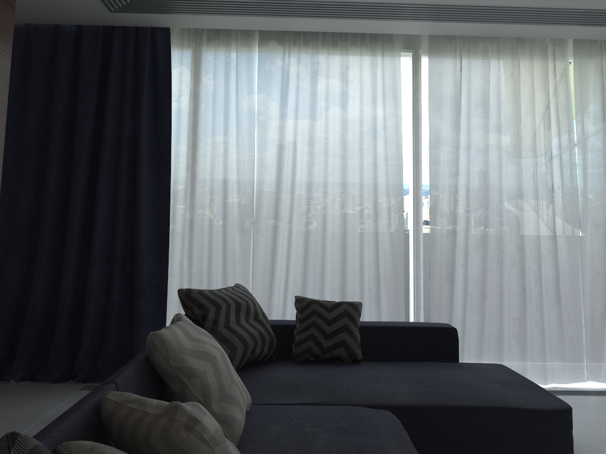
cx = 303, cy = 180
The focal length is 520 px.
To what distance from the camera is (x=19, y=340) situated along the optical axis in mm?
3668

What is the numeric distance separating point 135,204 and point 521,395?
270cm

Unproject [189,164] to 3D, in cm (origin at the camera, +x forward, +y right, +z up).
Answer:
(389, -85, 12)

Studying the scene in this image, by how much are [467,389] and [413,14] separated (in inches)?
94.2

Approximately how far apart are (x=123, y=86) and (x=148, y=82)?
7.3 inches

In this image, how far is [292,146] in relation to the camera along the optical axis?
3.91 meters

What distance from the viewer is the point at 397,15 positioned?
3.57 metres

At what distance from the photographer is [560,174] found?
12.7 ft

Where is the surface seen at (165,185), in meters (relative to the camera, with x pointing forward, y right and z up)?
(3.79, -1.00, -0.04)

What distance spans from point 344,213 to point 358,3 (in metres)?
1.46

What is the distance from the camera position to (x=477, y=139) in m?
3.93

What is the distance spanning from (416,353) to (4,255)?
290cm

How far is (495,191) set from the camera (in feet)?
12.7

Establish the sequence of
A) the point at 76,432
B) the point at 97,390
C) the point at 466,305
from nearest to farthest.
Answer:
1. the point at 76,432
2. the point at 97,390
3. the point at 466,305

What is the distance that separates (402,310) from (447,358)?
0.69 metres

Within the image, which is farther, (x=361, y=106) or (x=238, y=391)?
(x=361, y=106)

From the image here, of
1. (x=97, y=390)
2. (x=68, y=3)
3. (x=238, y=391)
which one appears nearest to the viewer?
(x=97, y=390)

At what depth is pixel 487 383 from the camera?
262 centimetres

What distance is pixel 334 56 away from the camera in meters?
4.03

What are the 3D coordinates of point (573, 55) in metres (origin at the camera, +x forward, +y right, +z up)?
(3.99, 2.07, 0.95)

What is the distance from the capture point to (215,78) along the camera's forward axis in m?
3.93

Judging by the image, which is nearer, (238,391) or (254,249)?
(238,391)

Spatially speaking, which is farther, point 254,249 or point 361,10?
point 254,249
